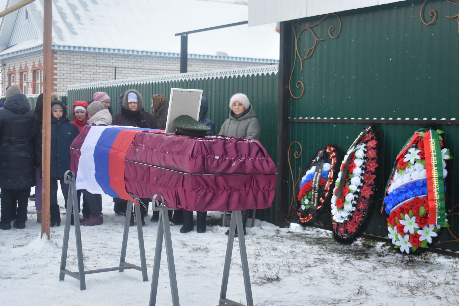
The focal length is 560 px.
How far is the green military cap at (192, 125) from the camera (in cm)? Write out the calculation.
Edges: (173, 123), (211, 129)
Physical size ≈ 26.3 cm
Size in pixels = √((211 - 173)² + (129 - 123)²) = 38 px
Distance from the camera = focal length · physical size / size in pixels = 560 · 26.3 / 38 = 387.6 cm
